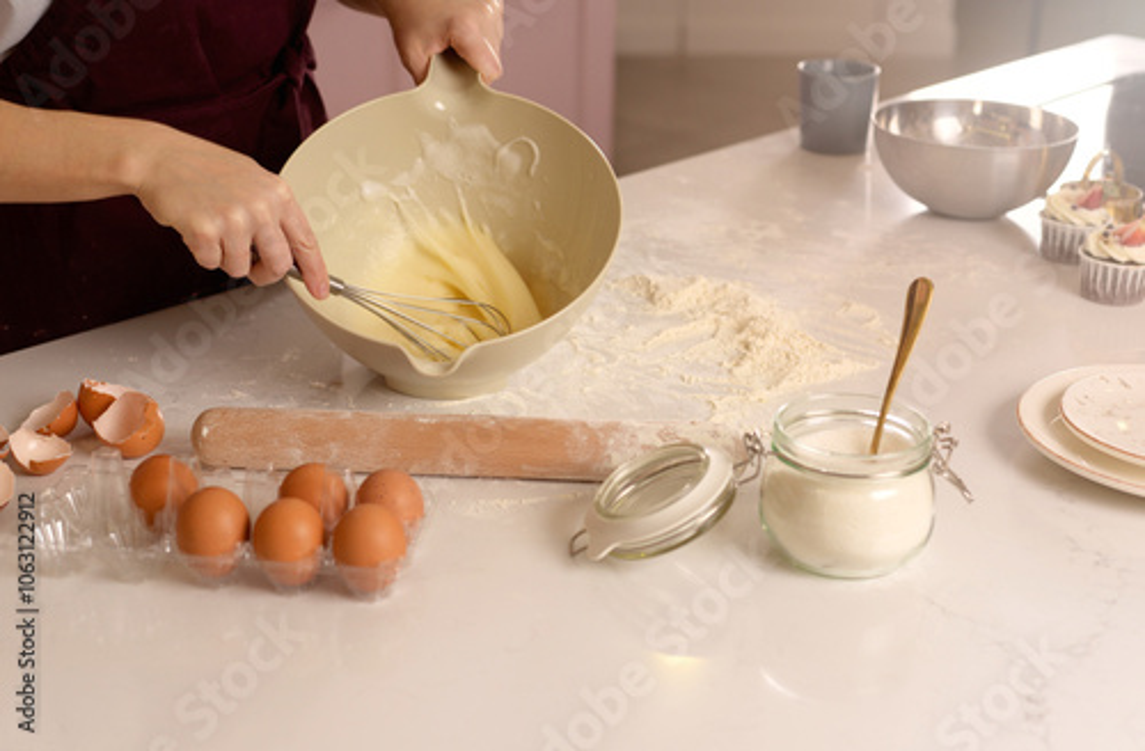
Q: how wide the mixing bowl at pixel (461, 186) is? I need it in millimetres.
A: Maybe 247 mm.
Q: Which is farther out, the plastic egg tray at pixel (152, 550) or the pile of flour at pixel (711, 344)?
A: The pile of flour is the more distant one.
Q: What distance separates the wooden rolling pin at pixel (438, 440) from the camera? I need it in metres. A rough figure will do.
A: That's 1.25 m.
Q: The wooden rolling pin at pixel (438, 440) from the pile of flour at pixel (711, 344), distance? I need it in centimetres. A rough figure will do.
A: 26 cm or so.
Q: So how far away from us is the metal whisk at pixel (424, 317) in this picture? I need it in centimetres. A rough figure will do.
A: The metal whisk at pixel (424, 317) sits about 140 cm away.
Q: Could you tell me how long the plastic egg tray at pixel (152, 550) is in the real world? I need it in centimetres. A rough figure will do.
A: close to 23 cm
